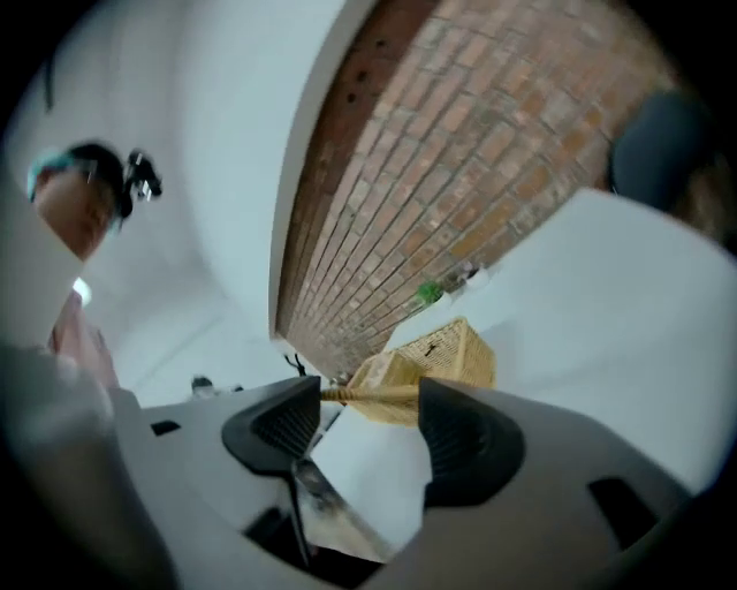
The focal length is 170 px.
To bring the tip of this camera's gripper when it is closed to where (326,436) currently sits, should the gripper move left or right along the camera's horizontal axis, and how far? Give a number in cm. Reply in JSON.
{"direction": "left", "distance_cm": 11.9}

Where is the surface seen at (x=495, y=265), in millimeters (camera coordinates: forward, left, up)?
(421, -355, 78)

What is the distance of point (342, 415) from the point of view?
472 mm

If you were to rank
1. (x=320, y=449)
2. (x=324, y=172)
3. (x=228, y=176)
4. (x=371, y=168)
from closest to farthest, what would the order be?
(x=320, y=449)
(x=371, y=168)
(x=324, y=172)
(x=228, y=176)

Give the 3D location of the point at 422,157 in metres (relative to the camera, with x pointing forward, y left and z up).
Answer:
(0.379, -0.141, 0.359)

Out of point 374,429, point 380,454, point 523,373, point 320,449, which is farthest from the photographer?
point 320,449

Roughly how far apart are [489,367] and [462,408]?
20.7 centimetres

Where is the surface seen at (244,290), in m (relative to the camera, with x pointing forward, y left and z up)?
(1.324, 1.076, 0.021)

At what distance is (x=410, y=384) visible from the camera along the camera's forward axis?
1.061 ft

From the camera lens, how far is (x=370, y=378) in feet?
1.149

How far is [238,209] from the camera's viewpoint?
686mm

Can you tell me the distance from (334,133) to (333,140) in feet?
0.075

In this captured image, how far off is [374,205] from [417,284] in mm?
308

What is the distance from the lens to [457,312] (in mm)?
433

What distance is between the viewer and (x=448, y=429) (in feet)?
0.218

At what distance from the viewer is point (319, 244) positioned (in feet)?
2.482

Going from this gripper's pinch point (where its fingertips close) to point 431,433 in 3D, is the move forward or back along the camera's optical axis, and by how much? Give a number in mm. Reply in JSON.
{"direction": "back", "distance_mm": 28}

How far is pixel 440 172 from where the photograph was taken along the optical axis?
38.1 centimetres

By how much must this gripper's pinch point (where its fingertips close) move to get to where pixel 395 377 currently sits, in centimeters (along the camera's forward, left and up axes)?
(21.2, -6.0, -11.1)

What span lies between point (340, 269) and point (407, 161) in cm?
50.5

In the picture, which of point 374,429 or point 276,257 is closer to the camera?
point 374,429

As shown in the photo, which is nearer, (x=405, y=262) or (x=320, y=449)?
(x=320, y=449)

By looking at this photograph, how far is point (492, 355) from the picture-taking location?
0.740ft

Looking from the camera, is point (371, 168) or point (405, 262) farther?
point (405, 262)

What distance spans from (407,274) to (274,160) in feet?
1.941

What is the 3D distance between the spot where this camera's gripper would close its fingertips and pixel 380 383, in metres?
0.226

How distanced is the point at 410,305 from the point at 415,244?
0.840ft
